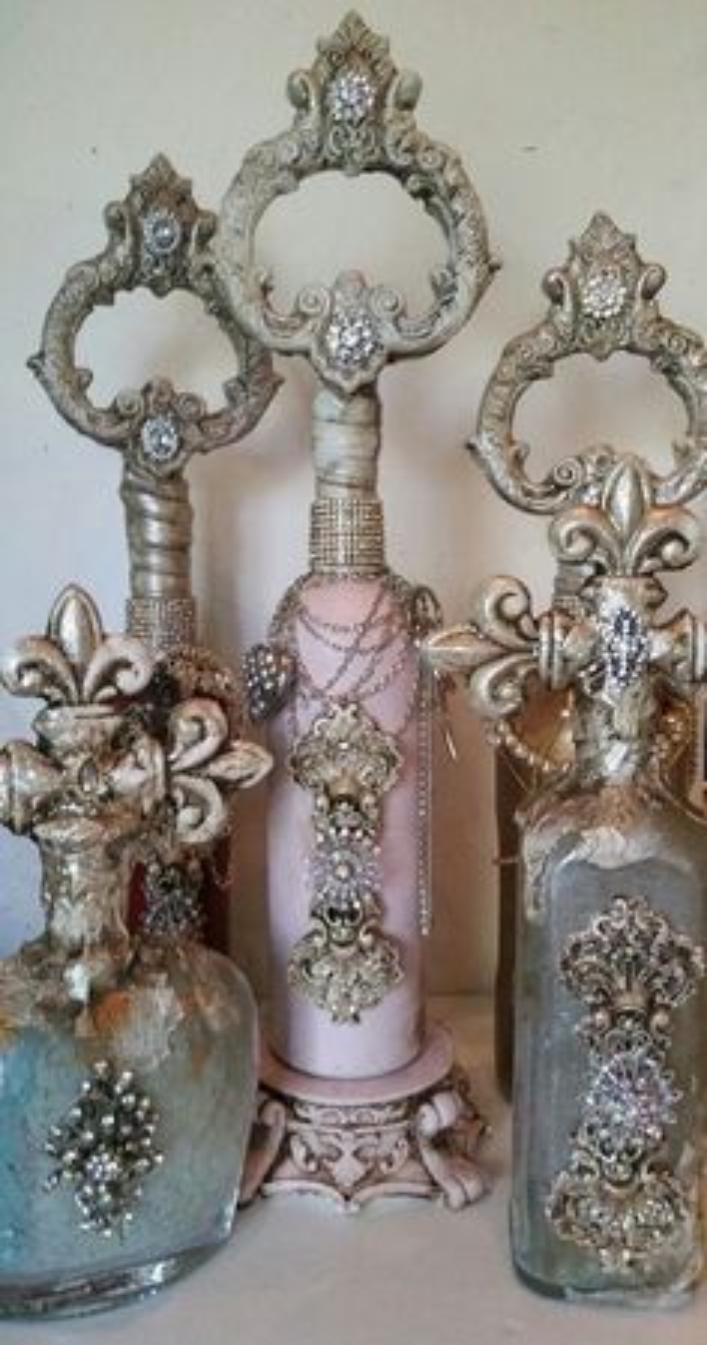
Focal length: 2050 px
**What is the depth value of the rhinestone cluster near (346,864) (cm)?**
89.4cm

**I'm trying to tell which is farther from the camera, point (235,519) or the pink fabric wrapped bottle near (352,681).**
point (235,519)

**How far away does point (67,4) sit from the point where this was shot (cm)?**
106.1cm

**what depth is point (301,735) at
[cm]**
89.7cm

**what is distance of point (151,241) to the camera
[cm]**
90.7cm

**Can you estimate how far point (235,519) is from the pink fabric wrapped bottle near (352,681) (cm)?**
23.8cm

**how far point (151,241) from the rhinestone cluster near (346,864)
[cm]**
28.8cm

